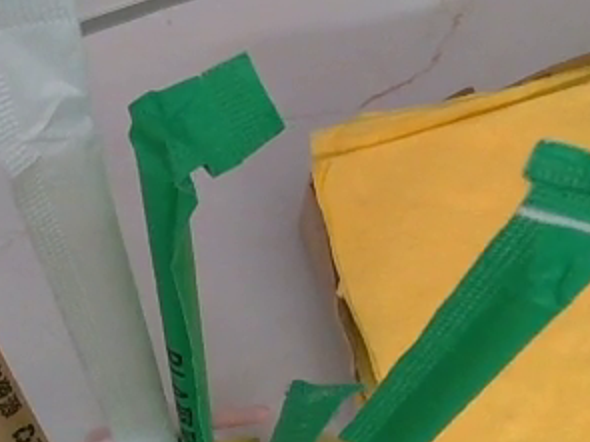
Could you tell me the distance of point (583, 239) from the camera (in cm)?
7.6

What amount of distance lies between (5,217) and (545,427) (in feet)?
0.651

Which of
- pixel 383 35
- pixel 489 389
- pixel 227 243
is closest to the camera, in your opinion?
pixel 489 389

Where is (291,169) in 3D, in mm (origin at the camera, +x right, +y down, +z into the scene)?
(-2, -20, 297)

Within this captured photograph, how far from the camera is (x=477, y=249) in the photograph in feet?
0.765

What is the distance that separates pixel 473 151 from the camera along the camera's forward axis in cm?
23.9

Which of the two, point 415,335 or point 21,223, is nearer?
point 415,335

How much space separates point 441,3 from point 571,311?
5.75 inches

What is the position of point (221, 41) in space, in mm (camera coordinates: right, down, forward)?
(-30, -73, 313)

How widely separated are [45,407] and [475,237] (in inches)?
6.13

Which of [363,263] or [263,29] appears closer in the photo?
[363,263]

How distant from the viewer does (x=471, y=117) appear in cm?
24.1

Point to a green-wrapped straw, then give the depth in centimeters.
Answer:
(305, 427), 7.7 centimeters

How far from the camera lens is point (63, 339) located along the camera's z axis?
0.909ft

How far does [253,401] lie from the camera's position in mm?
273

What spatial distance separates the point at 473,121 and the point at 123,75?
0.142 m

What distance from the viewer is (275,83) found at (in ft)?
1.011

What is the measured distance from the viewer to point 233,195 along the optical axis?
0.965ft
